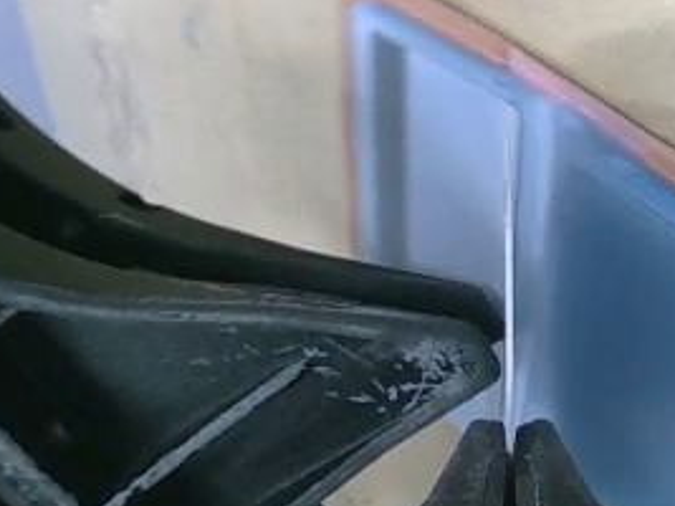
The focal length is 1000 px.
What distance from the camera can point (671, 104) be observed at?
15.2 centimetres

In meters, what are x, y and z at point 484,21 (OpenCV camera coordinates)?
(0.029, -0.045, 0.195)

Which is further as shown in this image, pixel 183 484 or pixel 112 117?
pixel 112 117

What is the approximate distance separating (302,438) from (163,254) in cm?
4.7

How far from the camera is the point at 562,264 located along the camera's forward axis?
186 mm

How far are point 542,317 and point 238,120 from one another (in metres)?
0.175

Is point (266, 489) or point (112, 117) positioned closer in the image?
point (266, 489)

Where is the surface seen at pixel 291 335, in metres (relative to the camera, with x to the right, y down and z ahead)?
(-0.008, 0.016, 0.190)

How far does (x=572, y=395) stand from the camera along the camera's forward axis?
196mm

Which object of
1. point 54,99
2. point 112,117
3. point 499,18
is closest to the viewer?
point 499,18

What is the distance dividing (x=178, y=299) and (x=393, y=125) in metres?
0.074

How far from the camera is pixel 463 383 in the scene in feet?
0.622

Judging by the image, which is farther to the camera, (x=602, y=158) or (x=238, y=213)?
(x=238, y=213)

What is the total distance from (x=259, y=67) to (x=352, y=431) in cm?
15.1

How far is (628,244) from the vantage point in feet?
0.542

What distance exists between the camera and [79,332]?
19.2cm

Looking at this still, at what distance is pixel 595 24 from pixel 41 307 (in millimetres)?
105

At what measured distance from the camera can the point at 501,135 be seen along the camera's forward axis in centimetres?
19.2

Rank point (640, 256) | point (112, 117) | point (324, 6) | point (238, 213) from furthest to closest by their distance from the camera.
point (112, 117), point (238, 213), point (324, 6), point (640, 256)

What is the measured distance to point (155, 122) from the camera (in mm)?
445

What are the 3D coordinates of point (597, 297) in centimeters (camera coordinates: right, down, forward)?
(4.8, 0.8, 17.8)

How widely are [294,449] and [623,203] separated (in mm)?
81

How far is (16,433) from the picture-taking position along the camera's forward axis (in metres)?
0.186
